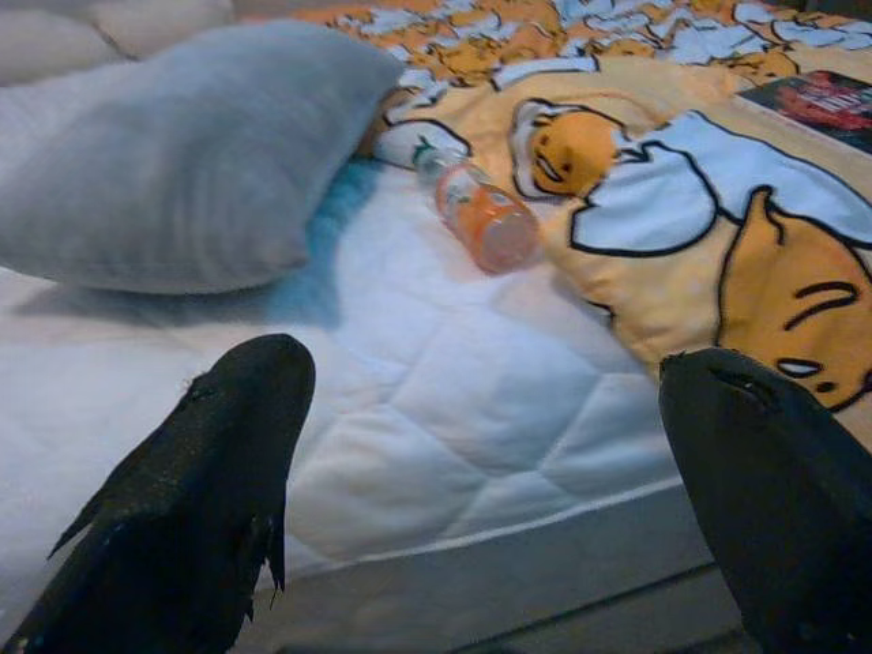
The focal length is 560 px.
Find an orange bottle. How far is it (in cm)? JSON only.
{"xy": [478, 213], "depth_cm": 42.8}
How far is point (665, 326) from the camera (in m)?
0.36
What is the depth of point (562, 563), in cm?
44.8
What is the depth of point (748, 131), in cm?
43.6
